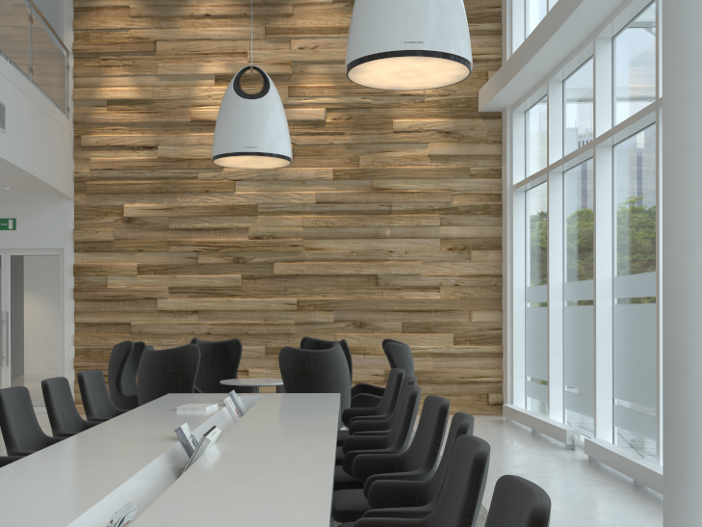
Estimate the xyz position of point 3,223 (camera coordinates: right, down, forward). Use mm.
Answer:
(-5039, -582, 12393)

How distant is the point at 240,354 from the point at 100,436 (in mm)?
5875

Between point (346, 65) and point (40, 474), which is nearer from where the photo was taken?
point (40, 474)

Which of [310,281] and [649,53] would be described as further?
[310,281]

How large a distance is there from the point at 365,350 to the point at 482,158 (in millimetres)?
3180

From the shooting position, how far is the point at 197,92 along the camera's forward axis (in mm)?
12379

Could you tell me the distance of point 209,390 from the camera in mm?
10481

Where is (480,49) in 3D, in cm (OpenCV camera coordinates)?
(182, -300, 1227)

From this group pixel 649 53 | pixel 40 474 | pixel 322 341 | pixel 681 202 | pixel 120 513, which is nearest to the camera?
pixel 120 513

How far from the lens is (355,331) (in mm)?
12133

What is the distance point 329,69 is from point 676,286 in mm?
8332

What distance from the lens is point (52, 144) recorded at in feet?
36.7

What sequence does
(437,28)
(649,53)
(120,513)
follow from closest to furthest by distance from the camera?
(120,513) < (437,28) < (649,53)

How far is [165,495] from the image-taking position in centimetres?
318

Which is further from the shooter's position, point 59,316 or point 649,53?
point 59,316

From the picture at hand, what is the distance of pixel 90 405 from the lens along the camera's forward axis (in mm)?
6662

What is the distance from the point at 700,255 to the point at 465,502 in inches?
103

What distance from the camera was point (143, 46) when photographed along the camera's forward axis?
12433mm

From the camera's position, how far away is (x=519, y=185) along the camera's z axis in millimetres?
11541

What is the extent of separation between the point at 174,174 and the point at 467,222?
4.23 meters

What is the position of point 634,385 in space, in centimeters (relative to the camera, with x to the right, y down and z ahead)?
(267, 115, 802)

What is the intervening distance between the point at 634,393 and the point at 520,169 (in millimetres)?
4628

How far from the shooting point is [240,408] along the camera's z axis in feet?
22.0
